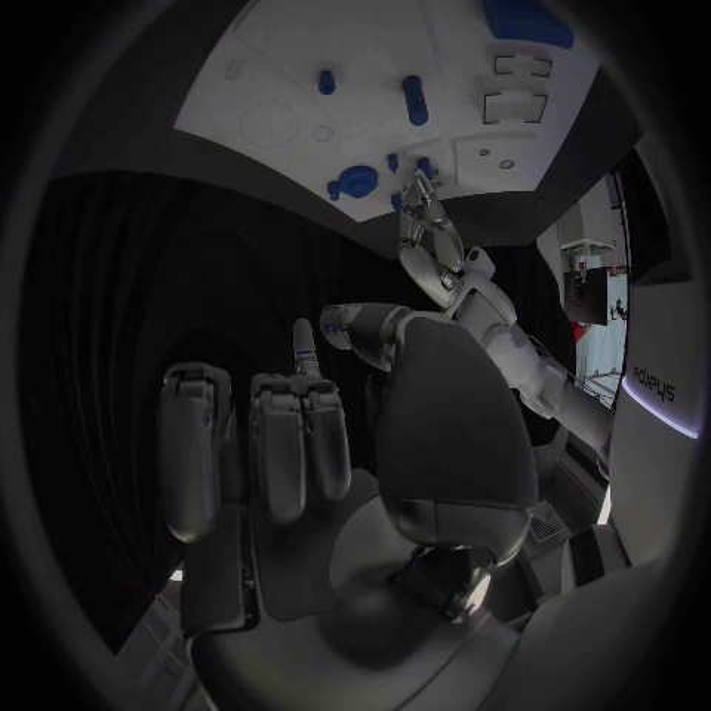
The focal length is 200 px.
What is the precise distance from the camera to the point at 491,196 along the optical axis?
0.938 feet

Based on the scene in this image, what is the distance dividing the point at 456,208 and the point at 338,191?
0.891 feet

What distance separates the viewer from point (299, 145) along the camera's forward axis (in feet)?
0.606

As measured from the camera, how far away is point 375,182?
10.20 inches

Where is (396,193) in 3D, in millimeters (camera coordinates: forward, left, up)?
(313, -83, 238)

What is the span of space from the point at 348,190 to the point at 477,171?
0.205 metres

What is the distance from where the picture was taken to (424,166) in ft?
0.690

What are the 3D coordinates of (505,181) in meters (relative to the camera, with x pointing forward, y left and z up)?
(0.223, -0.260, 0.234)

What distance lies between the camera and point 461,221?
0.422 metres

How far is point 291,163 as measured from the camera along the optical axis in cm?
21.3

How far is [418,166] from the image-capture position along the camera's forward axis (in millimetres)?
218

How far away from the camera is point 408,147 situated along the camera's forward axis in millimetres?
199

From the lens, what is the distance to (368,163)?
23.4 cm

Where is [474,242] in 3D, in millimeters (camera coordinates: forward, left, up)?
(566, -427, 312)
